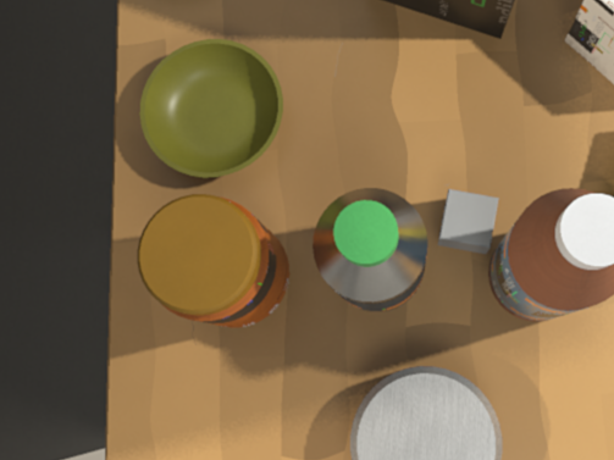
The block near 468,221 and the jar near 213,261 are 154 mm apart.
Point 383,227 and point 368,405 are 127 mm apart.
Point 541,293 and point 457,459 are 126 mm apart.
